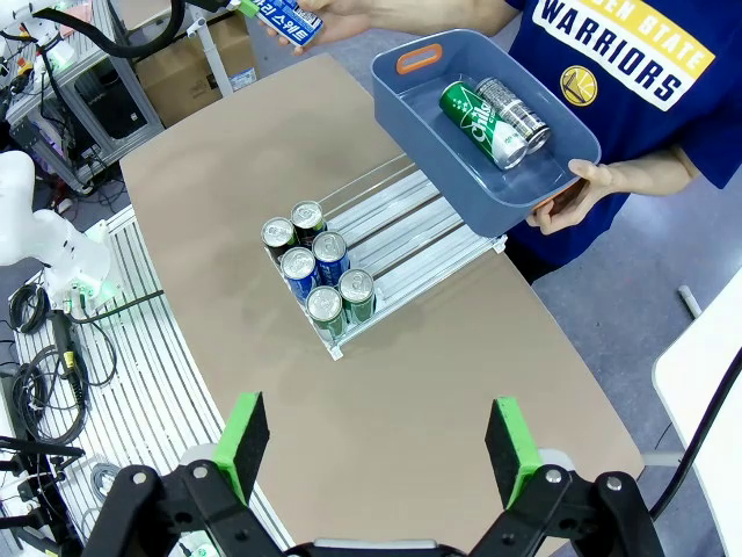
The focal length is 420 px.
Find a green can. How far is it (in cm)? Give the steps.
Pixel: (356, 283)
Opposite edges: (343, 298), (374, 293)
Size in pixels = √((374 − 343)² + (298 − 293)²) = 31 px
Physical size ≈ 4.4 cm
Distance from the camera = focal length × physical size ÷ size in pixels = 420 × 4.4 ÷ 31 = 59.6 cm
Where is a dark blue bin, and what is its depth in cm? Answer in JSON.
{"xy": [490, 197], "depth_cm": 42.5}
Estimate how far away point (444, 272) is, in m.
0.75
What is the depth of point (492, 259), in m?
0.76
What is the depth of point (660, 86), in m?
0.40
